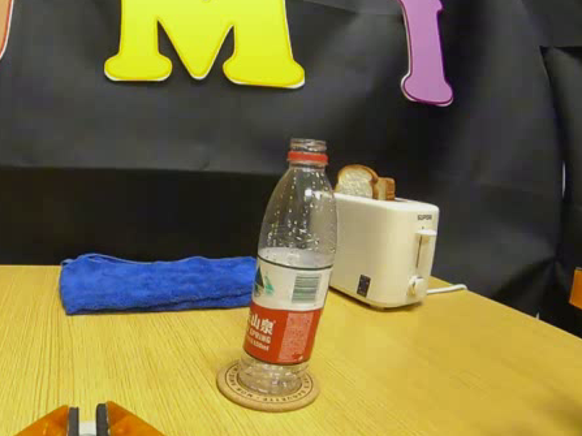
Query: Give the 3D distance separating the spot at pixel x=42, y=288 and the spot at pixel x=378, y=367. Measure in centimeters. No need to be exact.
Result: 45
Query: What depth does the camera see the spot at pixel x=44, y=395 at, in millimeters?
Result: 249
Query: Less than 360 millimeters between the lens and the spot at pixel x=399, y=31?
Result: No
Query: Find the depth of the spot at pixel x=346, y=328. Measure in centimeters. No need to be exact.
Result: 51
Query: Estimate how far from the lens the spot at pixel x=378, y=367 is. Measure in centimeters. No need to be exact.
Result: 41
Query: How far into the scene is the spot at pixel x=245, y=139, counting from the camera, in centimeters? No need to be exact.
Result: 69
